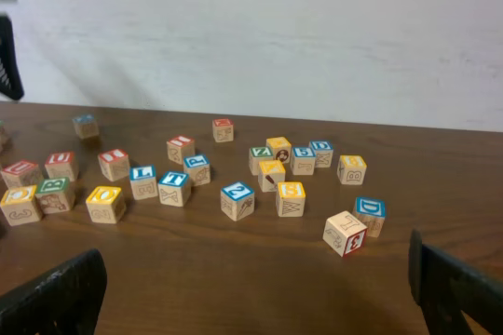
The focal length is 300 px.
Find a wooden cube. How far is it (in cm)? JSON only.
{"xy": [344, 236], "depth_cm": 30.1}
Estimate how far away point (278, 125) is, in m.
0.588
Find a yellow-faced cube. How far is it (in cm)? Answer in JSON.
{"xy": [352, 167], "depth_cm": 40.5}
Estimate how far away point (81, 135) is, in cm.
51.0
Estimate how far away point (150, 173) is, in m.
0.375
